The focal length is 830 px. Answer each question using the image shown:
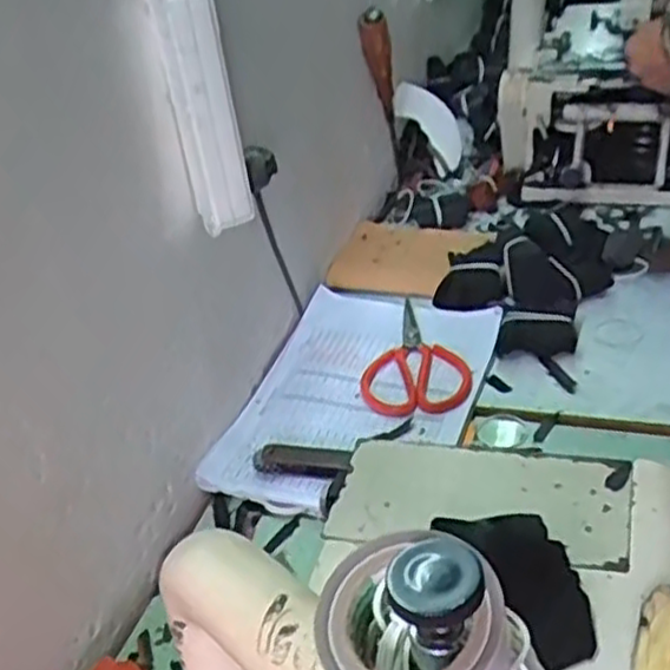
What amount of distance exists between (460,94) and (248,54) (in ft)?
1.27

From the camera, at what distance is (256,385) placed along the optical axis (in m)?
0.81

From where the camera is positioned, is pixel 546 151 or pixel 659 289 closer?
pixel 659 289

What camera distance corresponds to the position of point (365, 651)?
8.43 inches

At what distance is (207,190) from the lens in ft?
2.07

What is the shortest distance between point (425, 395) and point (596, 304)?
8.87 inches

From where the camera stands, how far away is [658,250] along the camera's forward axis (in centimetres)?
92.5

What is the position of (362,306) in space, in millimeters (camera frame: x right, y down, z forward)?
(30, -30, 893)

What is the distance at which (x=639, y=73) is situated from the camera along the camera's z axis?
2.980ft

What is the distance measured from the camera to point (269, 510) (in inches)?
27.66

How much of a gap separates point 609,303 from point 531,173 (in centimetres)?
27.1

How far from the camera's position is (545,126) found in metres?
1.02

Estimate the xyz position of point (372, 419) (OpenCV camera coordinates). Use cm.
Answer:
(3.4, 7.8, 75.7)

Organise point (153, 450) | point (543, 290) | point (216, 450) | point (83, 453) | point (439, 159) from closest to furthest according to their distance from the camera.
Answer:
point (83, 453)
point (153, 450)
point (216, 450)
point (543, 290)
point (439, 159)

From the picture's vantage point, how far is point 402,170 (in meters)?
1.13

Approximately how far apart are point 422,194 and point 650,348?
391mm

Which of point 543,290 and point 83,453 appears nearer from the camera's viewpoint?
point 83,453

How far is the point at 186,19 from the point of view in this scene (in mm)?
568

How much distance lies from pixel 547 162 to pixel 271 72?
353 millimetres

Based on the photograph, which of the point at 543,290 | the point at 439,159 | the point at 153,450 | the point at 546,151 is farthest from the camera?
the point at 439,159

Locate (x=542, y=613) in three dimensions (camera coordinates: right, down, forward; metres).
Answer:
(0.105, 0.142, 0.407)

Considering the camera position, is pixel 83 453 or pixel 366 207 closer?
pixel 83 453

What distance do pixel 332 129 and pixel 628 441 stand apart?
1.644ft
